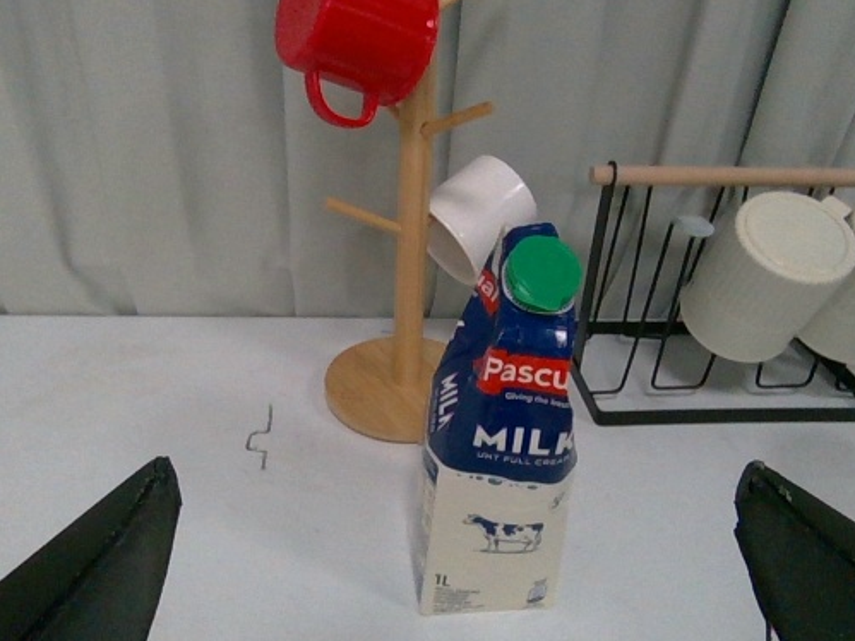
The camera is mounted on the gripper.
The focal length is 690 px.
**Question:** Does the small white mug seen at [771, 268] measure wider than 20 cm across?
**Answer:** no

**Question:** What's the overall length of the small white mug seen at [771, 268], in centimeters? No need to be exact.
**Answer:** 13

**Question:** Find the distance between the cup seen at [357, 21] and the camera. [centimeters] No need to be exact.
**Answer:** 35

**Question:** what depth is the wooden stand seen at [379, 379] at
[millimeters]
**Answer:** 533

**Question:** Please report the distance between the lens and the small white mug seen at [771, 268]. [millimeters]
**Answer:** 415

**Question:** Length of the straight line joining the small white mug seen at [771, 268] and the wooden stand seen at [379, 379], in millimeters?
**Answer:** 278

